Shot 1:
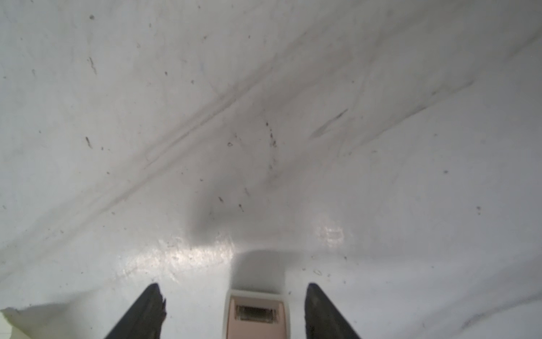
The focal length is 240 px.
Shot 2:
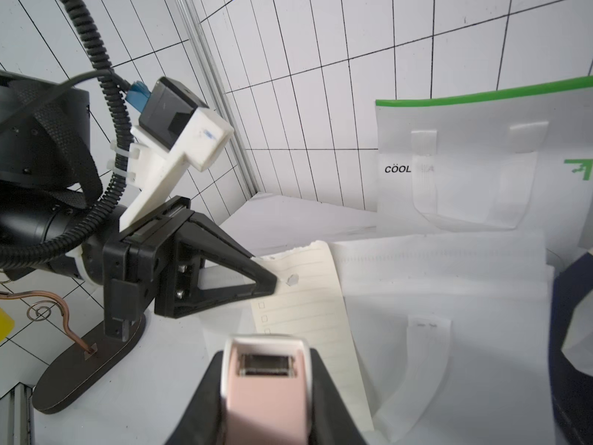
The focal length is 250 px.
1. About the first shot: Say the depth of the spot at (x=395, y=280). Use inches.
4.8 inches
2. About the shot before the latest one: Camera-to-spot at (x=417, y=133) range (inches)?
4.2 inches
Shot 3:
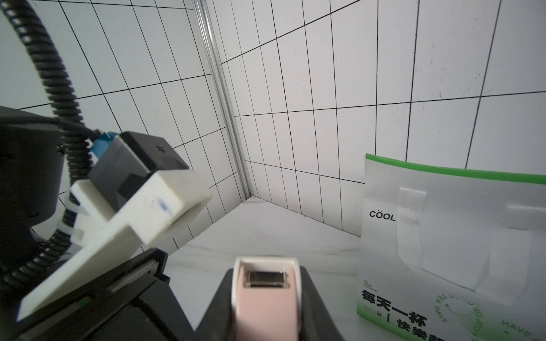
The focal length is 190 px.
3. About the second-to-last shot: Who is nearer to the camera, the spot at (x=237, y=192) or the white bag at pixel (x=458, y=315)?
The white bag at pixel (x=458, y=315)
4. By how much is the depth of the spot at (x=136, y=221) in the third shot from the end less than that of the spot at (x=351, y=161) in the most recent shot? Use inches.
12.9 inches
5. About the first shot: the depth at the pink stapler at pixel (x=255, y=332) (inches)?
4.0 inches
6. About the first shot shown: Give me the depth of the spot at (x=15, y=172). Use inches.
3.9 inches
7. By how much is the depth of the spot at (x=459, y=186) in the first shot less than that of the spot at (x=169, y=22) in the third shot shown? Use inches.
16.8 inches
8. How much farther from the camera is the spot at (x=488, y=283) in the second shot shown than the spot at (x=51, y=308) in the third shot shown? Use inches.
2.5 inches
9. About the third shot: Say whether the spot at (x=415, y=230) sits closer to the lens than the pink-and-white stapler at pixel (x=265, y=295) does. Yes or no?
No
